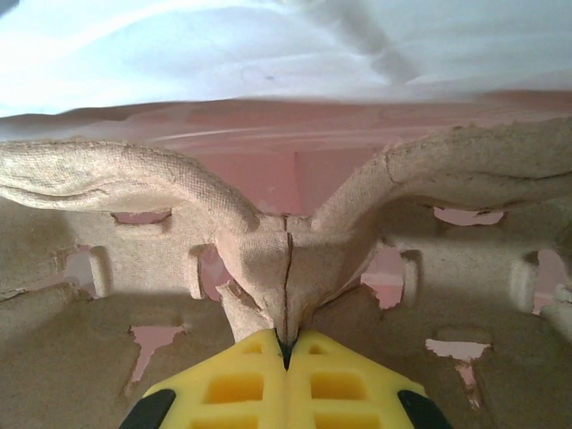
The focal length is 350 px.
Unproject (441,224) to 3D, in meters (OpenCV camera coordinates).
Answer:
(0.048, 0.002, 0.108)

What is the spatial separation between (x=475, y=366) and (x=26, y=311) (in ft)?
0.504

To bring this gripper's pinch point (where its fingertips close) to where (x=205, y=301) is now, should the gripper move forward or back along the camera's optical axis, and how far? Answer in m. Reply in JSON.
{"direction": "forward", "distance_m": 0.037}

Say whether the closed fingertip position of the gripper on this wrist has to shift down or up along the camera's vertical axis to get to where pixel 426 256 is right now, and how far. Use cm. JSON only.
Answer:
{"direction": "up", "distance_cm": 2.3}

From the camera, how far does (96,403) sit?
4.80 inches

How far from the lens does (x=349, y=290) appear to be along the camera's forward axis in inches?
4.24

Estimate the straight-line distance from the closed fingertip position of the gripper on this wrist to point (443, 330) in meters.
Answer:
0.057

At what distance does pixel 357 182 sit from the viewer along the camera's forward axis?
0.266 feet

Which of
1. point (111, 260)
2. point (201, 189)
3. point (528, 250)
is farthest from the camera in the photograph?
point (111, 260)

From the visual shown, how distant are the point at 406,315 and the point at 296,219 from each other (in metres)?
0.057

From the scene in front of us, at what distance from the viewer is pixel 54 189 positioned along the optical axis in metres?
0.093

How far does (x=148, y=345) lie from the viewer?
0.137m

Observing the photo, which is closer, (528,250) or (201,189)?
(201,189)

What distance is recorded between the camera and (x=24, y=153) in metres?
0.085

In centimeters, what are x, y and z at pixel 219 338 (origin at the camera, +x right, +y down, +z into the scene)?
(-2.5, 4.4, 12.9)

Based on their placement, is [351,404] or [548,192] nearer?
[351,404]

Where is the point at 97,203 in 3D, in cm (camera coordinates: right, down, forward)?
(-5.3, -0.4, 9.8)

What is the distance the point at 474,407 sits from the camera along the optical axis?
11.0 centimetres

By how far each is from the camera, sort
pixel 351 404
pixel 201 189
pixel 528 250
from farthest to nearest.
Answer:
pixel 528 250, pixel 201 189, pixel 351 404

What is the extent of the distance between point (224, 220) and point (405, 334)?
0.242 ft

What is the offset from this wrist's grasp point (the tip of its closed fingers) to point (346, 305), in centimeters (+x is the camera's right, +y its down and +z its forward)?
(1.8, -0.9, 1.5)

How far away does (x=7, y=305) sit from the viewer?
0.116 m

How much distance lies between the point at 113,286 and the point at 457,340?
123 millimetres

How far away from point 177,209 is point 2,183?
0.151ft

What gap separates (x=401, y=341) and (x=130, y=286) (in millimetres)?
99

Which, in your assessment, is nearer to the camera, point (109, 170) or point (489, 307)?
point (109, 170)

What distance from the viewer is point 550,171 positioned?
0.082 meters
